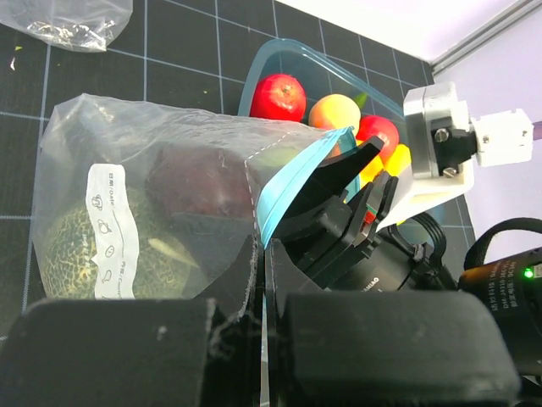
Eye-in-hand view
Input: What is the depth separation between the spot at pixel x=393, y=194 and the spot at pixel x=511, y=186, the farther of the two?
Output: By about 51.0 cm.
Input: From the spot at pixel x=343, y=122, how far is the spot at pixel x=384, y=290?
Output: They're about 33.4 cm apart.
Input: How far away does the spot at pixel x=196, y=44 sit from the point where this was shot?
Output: It's roughly 47.5 cm from the lens.
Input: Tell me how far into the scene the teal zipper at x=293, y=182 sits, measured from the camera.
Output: That's 13.4 cm.
